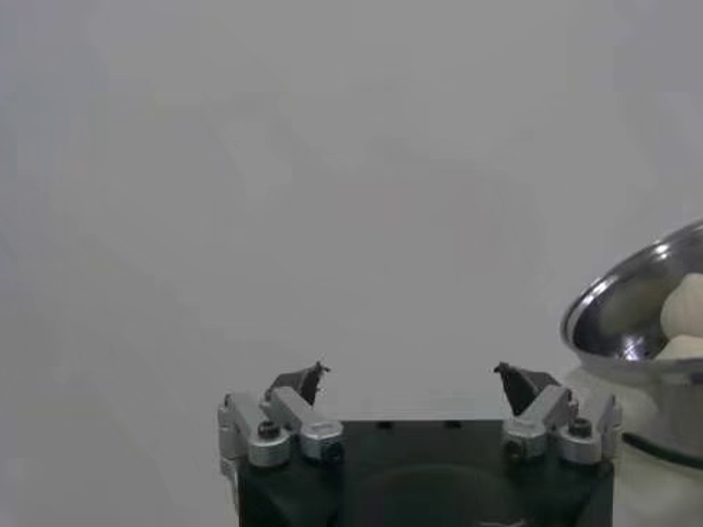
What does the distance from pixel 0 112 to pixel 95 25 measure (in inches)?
6.02

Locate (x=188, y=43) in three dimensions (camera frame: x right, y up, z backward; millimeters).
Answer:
(-197, 266, -584)

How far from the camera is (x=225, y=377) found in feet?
1.990

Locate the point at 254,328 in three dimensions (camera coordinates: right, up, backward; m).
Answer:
(-0.121, -0.082, -0.603)

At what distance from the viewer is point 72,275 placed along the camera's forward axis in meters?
0.600

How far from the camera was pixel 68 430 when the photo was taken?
2.001 ft

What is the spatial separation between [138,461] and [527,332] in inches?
20.75

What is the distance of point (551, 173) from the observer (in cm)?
59.4

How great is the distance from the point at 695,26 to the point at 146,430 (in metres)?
0.887

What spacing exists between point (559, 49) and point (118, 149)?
22.33 inches

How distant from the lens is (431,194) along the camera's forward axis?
23.41 inches

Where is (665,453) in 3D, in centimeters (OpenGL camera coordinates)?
(20.0, -12.1, -28.3)

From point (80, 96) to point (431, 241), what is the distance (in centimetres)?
46.1

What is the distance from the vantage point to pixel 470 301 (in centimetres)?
60.3

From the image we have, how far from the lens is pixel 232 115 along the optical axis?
1.934 ft

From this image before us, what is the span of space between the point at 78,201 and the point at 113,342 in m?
0.178

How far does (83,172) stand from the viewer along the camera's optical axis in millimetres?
593

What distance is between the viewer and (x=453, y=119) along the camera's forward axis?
0.590 m
